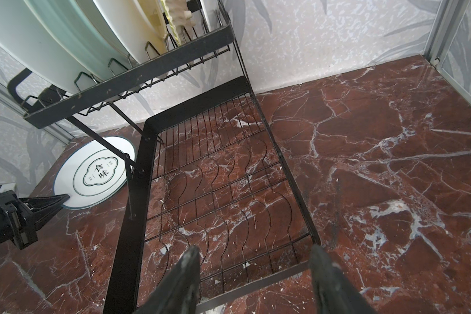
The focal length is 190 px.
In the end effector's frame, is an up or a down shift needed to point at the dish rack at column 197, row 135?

down

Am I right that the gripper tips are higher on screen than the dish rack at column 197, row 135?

no

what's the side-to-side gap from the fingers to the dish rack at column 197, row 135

left by 152mm

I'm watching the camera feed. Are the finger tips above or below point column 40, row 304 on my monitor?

above

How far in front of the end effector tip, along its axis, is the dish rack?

approximately 404mm

